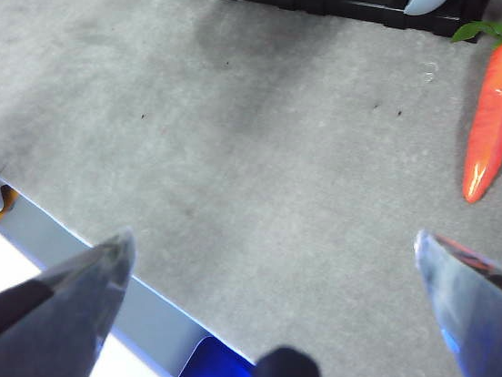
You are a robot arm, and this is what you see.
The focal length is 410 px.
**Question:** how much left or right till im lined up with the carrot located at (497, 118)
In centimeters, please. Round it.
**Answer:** Something like 17 centimeters right.

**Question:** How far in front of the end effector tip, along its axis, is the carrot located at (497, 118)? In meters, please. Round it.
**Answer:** 0.20 meters more.

